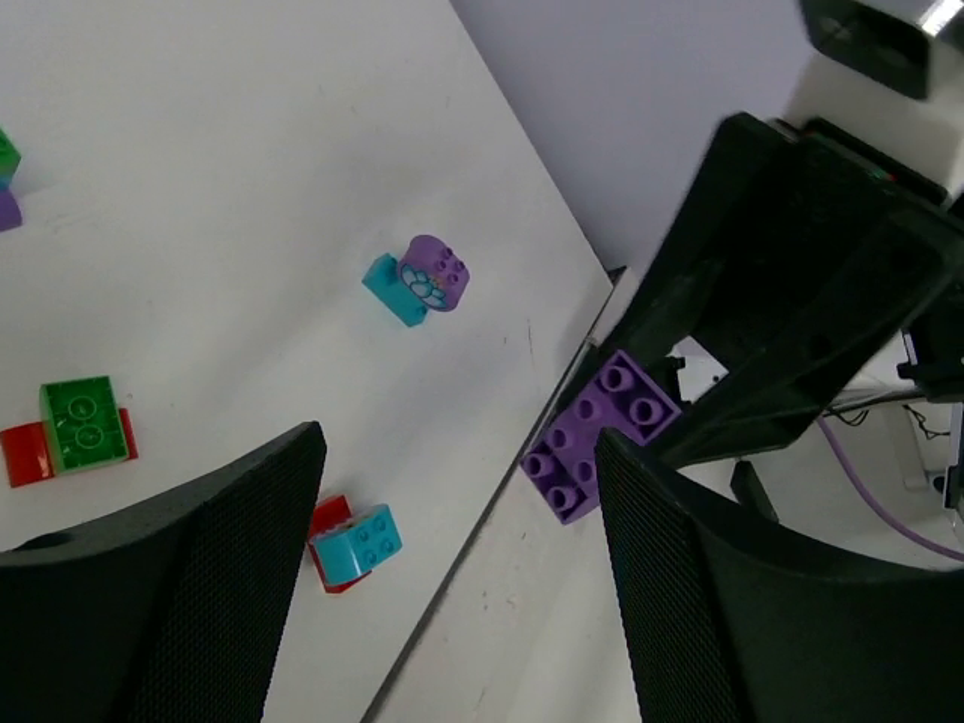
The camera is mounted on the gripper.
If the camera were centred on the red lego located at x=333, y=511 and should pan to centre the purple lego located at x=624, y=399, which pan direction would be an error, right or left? left
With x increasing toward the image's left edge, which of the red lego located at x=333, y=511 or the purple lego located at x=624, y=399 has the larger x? the red lego
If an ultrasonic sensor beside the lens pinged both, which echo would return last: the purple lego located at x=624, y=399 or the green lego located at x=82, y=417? the green lego
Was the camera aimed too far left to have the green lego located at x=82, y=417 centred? no
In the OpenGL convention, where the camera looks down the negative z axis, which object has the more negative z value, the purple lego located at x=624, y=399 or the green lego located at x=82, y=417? the green lego
